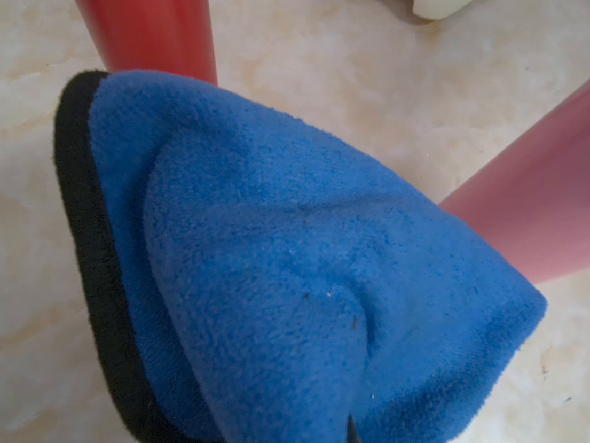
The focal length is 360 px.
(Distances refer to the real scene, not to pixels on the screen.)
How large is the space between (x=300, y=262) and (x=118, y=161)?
5.4cm

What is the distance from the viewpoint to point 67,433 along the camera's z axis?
20.2 cm

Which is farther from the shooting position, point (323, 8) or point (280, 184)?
point (323, 8)

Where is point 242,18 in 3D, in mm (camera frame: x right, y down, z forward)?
(-49, -182, 345)

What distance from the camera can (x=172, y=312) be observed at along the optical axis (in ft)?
0.259

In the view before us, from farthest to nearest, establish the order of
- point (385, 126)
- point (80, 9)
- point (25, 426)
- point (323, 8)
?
point (323, 8)
point (385, 126)
point (25, 426)
point (80, 9)

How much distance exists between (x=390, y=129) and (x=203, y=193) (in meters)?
0.258

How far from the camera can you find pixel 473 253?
0.120 m

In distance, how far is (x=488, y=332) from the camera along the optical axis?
0.406 ft

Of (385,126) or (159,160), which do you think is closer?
(159,160)

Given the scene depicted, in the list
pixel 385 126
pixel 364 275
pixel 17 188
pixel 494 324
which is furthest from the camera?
pixel 385 126

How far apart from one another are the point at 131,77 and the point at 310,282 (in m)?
0.071

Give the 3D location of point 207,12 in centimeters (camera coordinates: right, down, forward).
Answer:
(-4.6, -10.5, 19.4)

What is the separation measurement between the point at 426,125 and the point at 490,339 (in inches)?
9.24

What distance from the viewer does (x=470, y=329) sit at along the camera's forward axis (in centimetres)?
12.2

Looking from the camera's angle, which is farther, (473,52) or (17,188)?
(473,52)

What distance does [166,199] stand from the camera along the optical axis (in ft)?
0.287

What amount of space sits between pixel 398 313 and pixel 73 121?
0.099m

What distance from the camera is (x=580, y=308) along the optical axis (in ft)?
0.882

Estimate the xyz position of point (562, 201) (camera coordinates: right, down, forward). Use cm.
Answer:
(9.8, -0.7, 12.9)

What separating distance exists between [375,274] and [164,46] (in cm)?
15.8

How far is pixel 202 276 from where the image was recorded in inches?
2.96

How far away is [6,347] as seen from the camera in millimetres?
216
